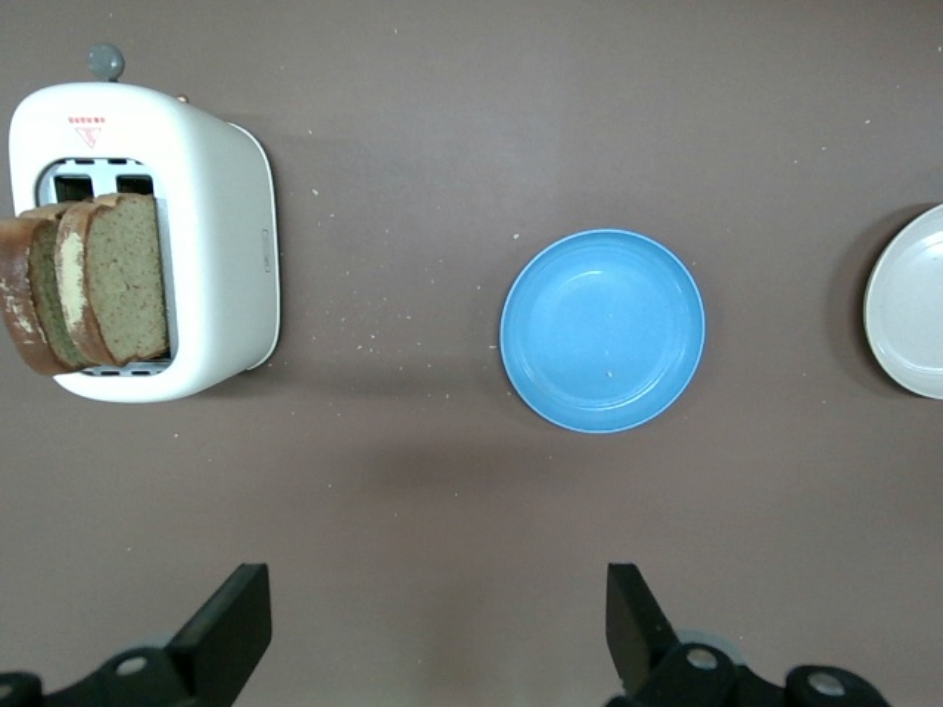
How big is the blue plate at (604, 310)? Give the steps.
True size ~ 19.7 cm
Edge pixels: (501, 331), (705, 331)
Size in the image = 705 - 501 = 204 px
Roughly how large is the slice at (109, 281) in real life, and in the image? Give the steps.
True size ~ 10.3 cm
Edge pixels: (102, 197), (117, 364)
Size in the image = sqrt((117 - 102)**2 + (364 - 197)**2) = 168 px
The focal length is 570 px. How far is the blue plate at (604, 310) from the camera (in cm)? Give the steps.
Depth = focal length * true size / size in the image = 570 * 19.7 / 204 = 55.0 cm
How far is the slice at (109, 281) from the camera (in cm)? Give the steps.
Depth = focal length * true size / size in the image = 570 * 10.3 / 168 = 34.9 cm
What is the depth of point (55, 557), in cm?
60.9
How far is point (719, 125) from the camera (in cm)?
53.6
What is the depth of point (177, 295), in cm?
39.8
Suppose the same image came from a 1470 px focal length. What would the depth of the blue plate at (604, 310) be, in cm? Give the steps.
Depth = focal length * true size / size in the image = 1470 * 19.7 / 204 = 142.0 cm
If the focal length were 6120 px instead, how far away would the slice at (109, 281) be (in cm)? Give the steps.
Depth = focal length * true size / size in the image = 6120 * 10.3 / 168 = 375.2 cm
